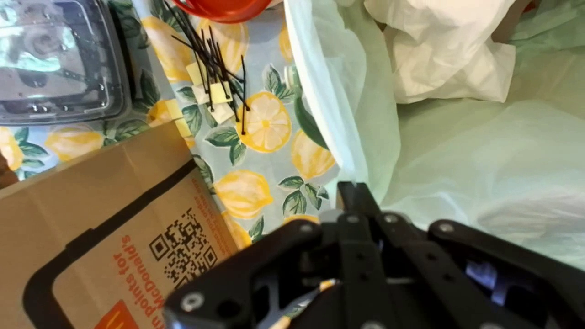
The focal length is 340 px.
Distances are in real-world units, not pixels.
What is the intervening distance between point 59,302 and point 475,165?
31.4cm

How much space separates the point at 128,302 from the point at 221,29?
0.994 ft

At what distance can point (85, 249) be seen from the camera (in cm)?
28.5

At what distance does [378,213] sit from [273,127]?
299 mm

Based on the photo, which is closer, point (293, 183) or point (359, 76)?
point (359, 76)

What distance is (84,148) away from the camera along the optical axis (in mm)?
488

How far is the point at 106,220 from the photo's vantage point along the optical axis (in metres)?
0.308

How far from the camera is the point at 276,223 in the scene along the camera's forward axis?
46.6 centimetres

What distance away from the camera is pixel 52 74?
392mm

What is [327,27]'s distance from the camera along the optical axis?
194mm

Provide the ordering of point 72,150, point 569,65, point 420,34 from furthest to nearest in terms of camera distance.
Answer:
point 72,150, point 569,65, point 420,34

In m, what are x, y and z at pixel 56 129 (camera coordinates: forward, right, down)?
(0.484, -0.342, -0.051)

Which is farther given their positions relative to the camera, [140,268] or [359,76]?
[140,268]

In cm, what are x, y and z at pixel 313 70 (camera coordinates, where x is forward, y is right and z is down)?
(18.5, 1.1, -5.3)

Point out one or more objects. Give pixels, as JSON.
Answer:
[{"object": "clear container", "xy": [54, 68]}, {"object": "red bowl", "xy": [224, 9]}]

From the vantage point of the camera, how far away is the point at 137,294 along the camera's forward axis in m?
0.321

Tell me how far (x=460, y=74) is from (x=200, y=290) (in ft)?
0.927

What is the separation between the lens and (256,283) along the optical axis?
96 mm
